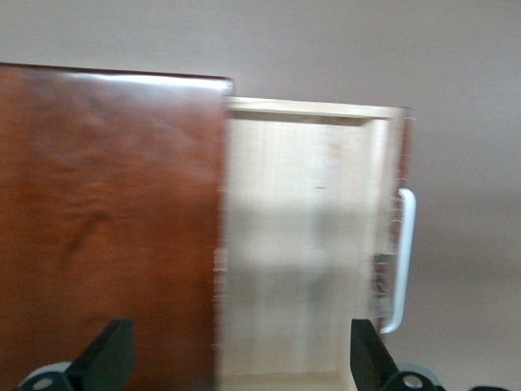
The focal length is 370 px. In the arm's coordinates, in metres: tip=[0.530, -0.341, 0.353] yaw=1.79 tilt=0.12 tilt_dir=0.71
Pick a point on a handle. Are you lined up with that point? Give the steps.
Handle: pixel (409, 202)
Where the gripper would land: (243, 203)
Gap right in the image ≈ 0.168 m
Gap up in the image ≈ 0.003 m
Image right, in the arm's axes = (cos(yaw), sin(yaw)) = (cos(1.79), sin(1.79)) = (-0.217, 0.976)
Image up, in the arm's axes = (-sin(yaw), cos(yaw)) = (-0.976, -0.217)
Move = gap right · image right + gap up · image up = 0.168 · (-0.217, 0.976) + 0.003 · (-0.976, -0.217) = (-0.039, 0.163) m
Target = tip + move = (0.530, -0.341) + (-0.039, 0.163) = (0.491, -0.178) m
Distance to move = √((-0.039)² + 0.163²) = 0.168 m
Lined up (within 0.02 m)? 0.168 ≥ 0.02, so no
